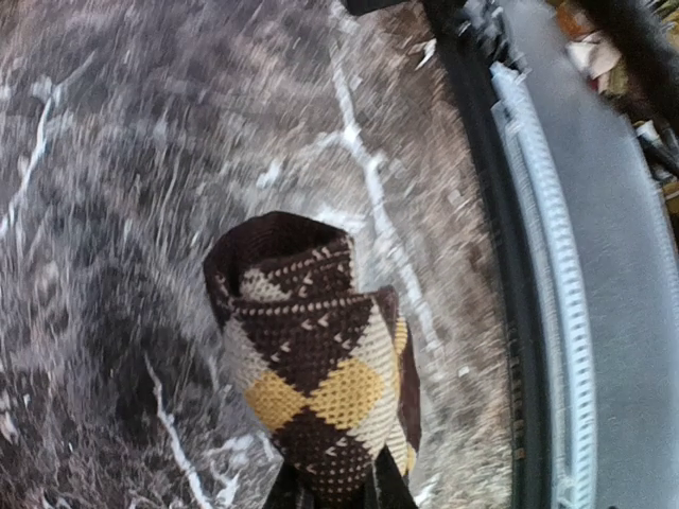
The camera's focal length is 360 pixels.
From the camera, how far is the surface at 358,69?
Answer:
It's about 11.0 inches away.
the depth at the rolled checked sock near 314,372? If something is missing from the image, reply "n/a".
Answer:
It's 2.6 inches away.
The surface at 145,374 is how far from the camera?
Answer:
That's 6.6 inches.
